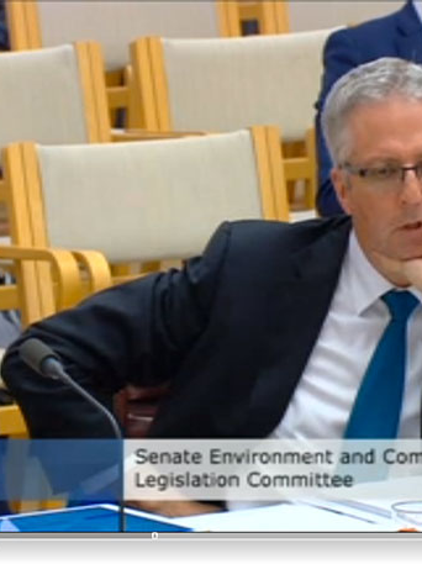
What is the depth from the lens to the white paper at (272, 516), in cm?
367.4
